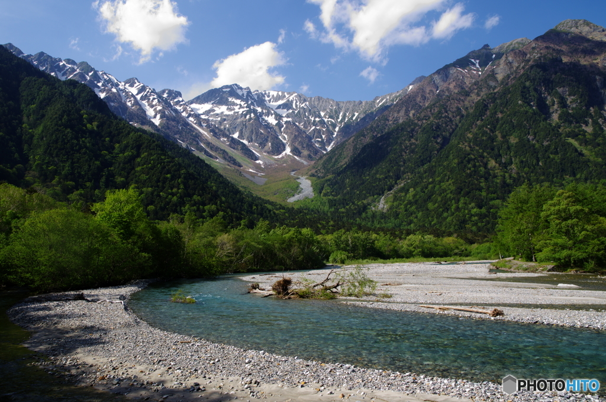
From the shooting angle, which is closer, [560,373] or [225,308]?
[560,373]

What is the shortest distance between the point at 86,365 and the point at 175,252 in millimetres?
45526

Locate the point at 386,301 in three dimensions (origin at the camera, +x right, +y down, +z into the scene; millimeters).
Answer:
(7792, 9334, 29922)

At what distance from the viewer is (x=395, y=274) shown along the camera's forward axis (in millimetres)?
68000

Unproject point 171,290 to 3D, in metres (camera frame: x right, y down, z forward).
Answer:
(-16.83, 11.46, 41.09)

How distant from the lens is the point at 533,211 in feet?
219

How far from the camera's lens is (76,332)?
62.2 ft

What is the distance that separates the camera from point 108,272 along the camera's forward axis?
4375 cm

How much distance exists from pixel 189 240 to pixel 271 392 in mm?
62326

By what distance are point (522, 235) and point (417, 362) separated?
66.0 meters

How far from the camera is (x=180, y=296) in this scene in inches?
1303

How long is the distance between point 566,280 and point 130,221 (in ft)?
204

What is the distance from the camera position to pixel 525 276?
52938 millimetres

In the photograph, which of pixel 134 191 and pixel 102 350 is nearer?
pixel 102 350

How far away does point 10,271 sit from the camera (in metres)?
36.6

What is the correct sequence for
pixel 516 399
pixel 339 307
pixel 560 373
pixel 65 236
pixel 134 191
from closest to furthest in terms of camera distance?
pixel 516 399 → pixel 560 373 → pixel 339 307 → pixel 65 236 → pixel 134 191

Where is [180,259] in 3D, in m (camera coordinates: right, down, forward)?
(-22.24, 10.67, 58.25)

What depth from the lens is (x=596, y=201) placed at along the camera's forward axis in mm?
62094

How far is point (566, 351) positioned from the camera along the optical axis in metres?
14.7

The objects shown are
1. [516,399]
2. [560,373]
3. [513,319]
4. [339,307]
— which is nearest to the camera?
[516,399]

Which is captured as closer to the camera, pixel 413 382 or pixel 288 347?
pixel 413 382

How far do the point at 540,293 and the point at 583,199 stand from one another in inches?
1618

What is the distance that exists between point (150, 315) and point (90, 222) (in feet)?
72.8
